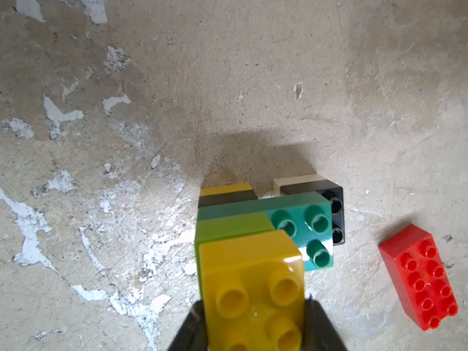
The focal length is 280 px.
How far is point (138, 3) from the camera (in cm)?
15.7
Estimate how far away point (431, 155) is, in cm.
20.5
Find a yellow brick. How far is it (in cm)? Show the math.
Location: (252, 267)
Endpoints: (205, 305), (303, 294)
Size in pixels = sqrt((303 - 205)^2 + (305 - 294)^2) = 99 px
Real size: about 3.0 cm
Distance from the camera = focal length * real size / size in pixels = 280 * 3.0 / 99 = 8.5 cm
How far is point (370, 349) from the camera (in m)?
0.22
